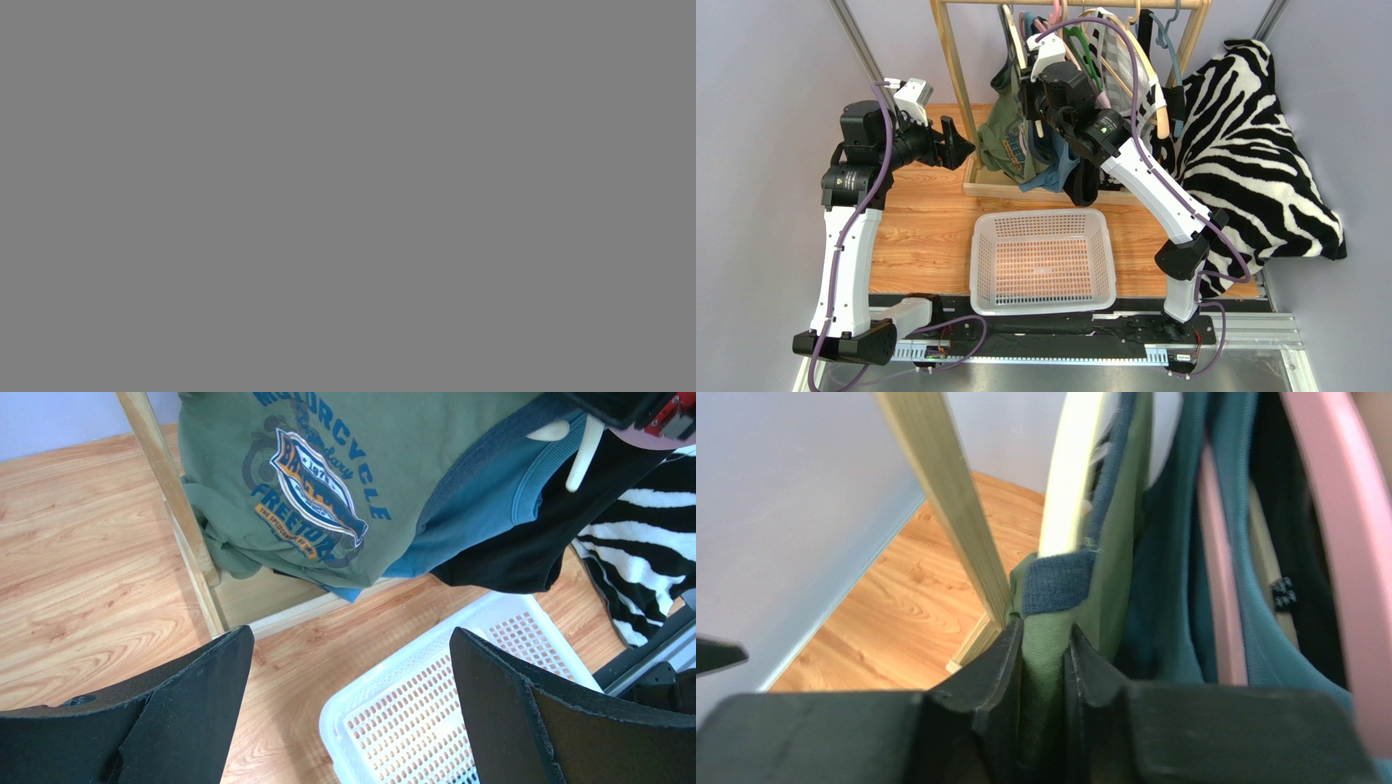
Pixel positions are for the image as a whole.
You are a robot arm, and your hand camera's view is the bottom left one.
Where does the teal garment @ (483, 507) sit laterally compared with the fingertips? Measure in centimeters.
My estimate is 12.9 cm to the right.
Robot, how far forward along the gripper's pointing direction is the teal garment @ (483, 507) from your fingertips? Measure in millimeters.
Roughly 211 mm ahead of the tips.
